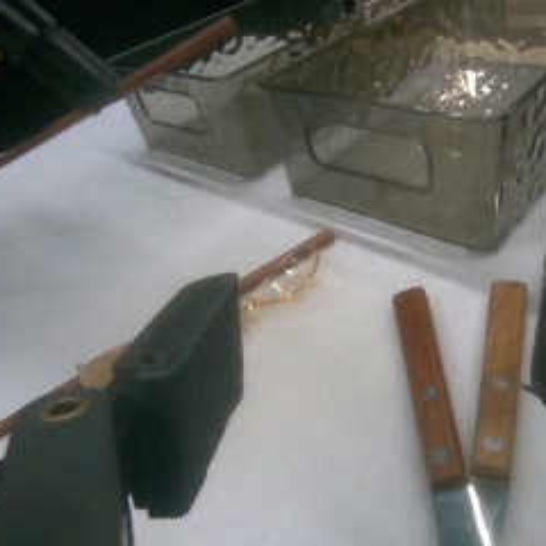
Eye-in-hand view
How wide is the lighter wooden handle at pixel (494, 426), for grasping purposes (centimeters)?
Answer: 1.3
